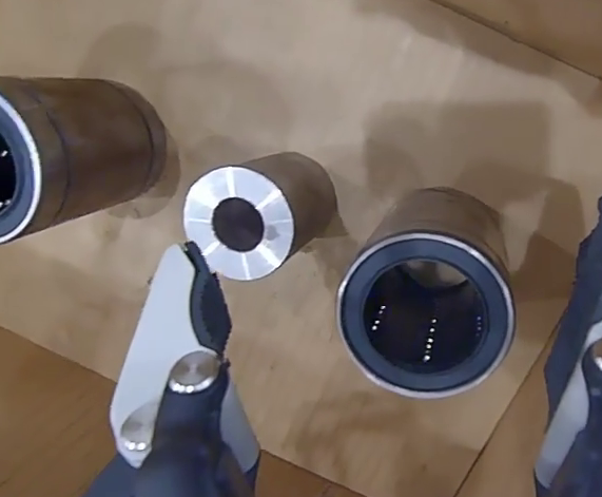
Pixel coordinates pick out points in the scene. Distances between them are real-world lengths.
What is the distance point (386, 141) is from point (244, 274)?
0.245 feet

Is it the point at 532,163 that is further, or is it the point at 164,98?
the point at 164,98

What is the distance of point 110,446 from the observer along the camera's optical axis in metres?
0.237

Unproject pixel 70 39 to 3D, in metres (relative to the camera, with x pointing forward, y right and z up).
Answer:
(0.225, -0.094, 0.086)

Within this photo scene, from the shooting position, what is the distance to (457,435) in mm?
223

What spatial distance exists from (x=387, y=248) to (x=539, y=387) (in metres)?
0.105

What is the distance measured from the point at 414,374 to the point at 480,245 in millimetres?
43

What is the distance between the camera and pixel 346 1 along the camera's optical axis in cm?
18.6

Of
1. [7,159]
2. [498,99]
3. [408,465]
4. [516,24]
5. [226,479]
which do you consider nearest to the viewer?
[226,479]

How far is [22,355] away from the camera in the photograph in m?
0.269

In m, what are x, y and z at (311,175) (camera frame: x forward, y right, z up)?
(0.193, 0.003, 0.027)

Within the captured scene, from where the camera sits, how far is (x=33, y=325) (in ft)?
0.903

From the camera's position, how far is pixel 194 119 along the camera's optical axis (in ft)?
0.717

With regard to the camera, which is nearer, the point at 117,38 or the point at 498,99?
the point at 498,99

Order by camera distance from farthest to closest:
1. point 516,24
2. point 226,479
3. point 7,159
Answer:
point 7,159 > point 516,24 > point 226,479

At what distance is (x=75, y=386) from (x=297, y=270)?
12.2 cm

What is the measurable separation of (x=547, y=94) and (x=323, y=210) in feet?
0.314

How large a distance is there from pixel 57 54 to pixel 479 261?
19.6cm

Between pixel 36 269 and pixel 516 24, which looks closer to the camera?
pixel 516 24

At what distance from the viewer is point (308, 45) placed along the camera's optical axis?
195mm

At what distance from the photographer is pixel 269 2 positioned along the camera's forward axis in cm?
19.5

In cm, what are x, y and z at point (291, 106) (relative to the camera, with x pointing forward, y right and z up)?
(20.4, -0.5, 5.6)

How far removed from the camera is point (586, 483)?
6.1cm
